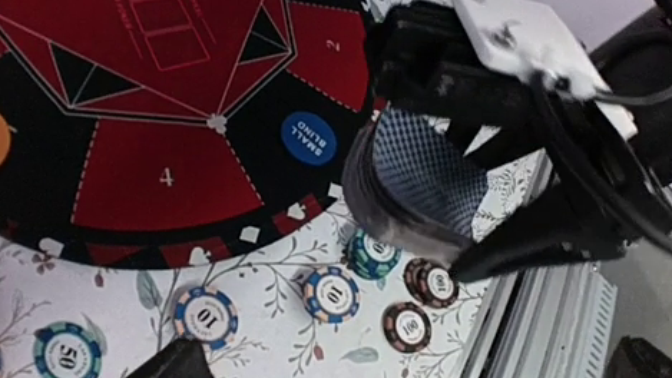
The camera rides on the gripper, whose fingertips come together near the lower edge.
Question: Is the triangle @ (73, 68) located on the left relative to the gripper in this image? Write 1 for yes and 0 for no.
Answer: 1

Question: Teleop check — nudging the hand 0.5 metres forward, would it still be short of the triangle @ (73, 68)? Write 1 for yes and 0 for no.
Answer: 0

